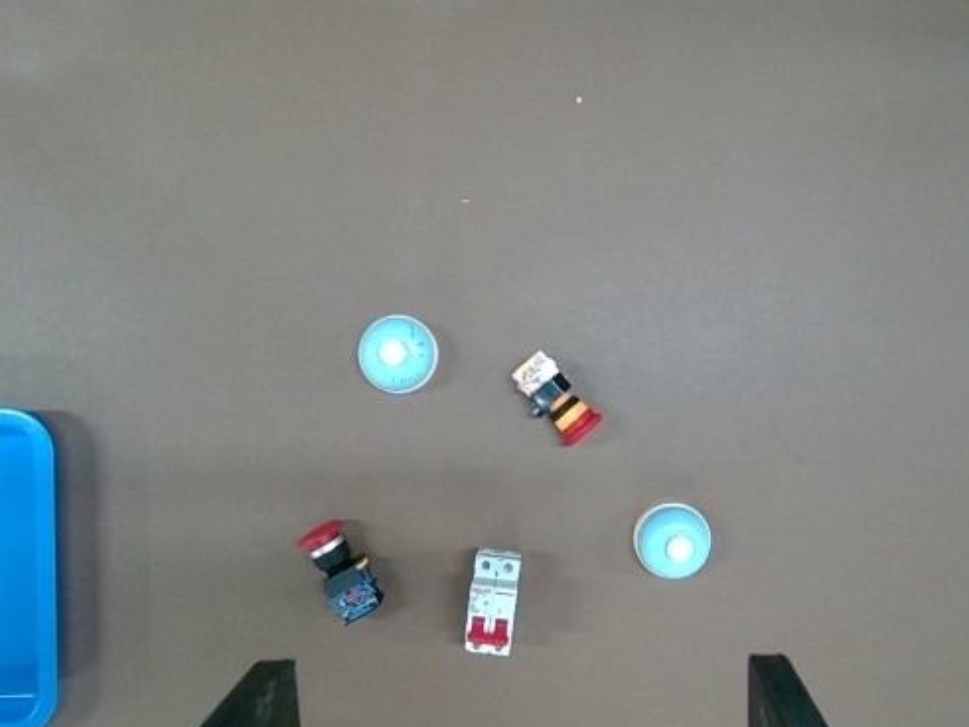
- gripper opening for the white breaker: 0.04 meters
- length of the white breaker: 0.08 meters
- the white breaker z-depth: 0.59 meters
